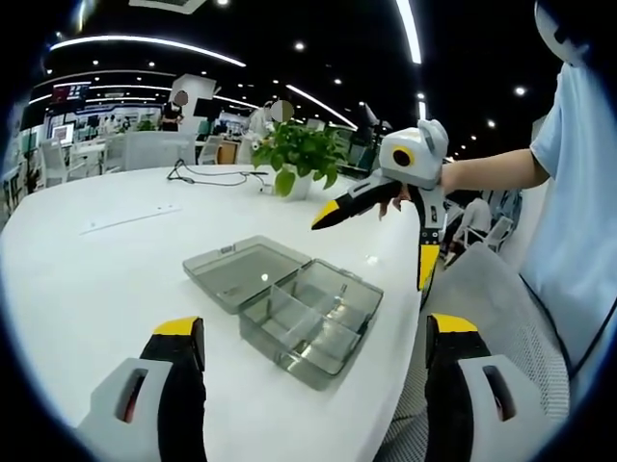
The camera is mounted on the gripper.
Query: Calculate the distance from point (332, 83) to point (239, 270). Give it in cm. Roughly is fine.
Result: approx. 497 cm
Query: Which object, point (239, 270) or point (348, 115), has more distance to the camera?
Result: point (348, 115)
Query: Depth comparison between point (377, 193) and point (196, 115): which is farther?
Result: point (196, 115)
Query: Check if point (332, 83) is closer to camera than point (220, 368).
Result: no
